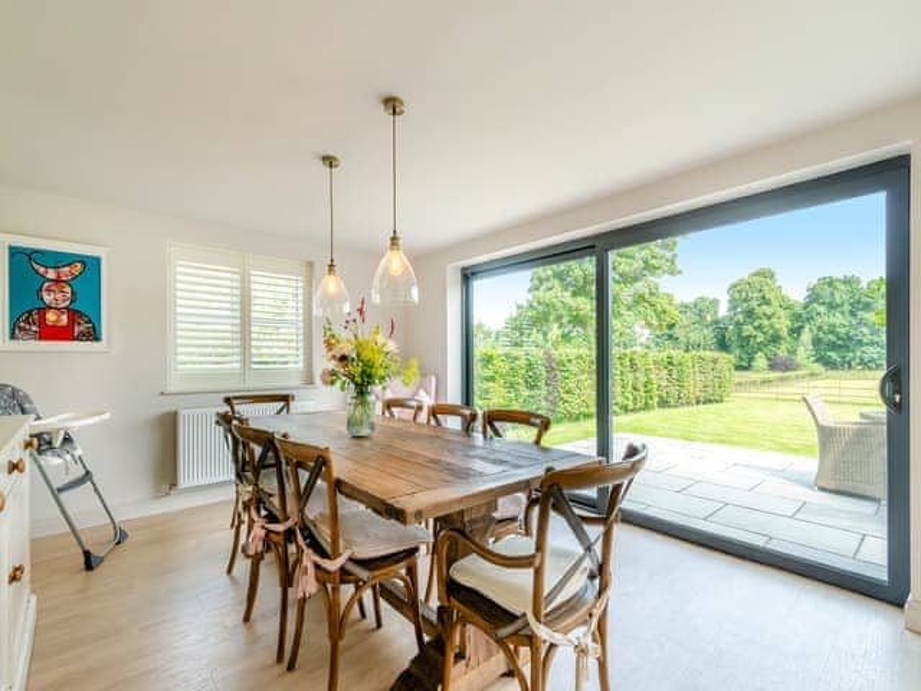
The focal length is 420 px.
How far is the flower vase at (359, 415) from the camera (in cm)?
233.2
